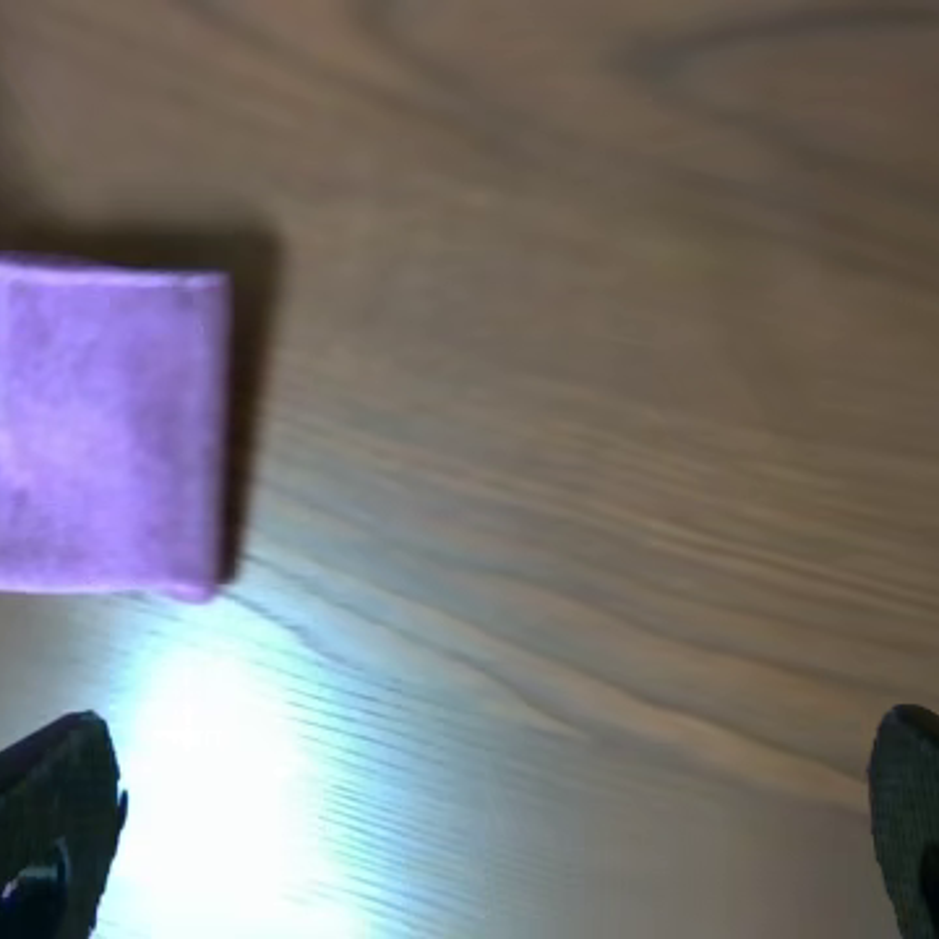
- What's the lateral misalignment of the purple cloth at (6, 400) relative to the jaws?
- Left 0.165 m.
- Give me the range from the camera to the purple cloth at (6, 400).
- Roughly 0.293 m.
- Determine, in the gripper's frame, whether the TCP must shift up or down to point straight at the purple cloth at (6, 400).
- Down.
